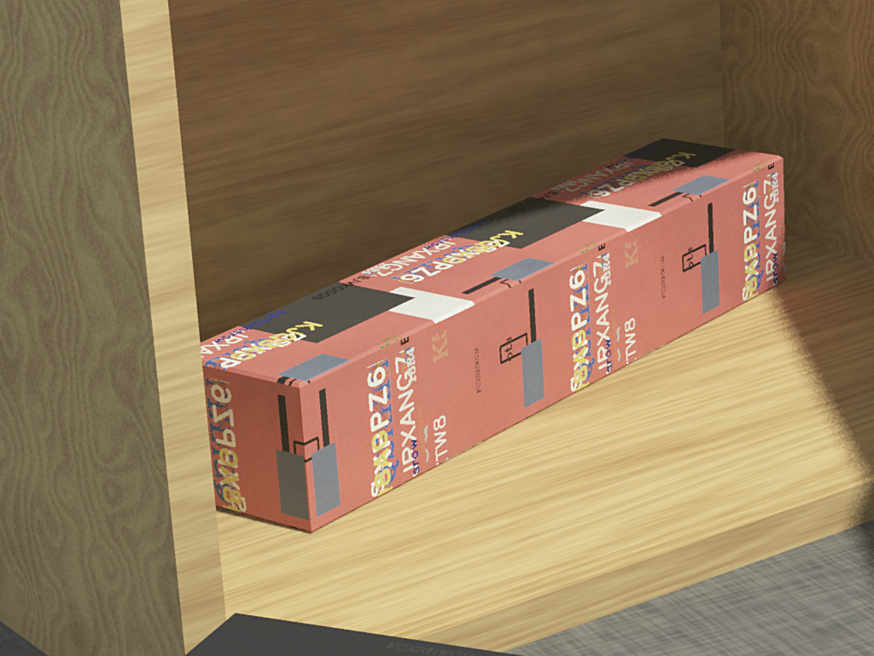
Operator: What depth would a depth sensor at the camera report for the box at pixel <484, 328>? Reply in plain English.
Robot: Roughly 74.3 cm from the viewpoint.
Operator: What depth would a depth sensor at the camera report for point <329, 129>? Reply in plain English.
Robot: Roughly 82.7 cm from the viewpoint.
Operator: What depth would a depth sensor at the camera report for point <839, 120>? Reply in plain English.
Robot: Roughly 86.1 cm from the viewpoint.
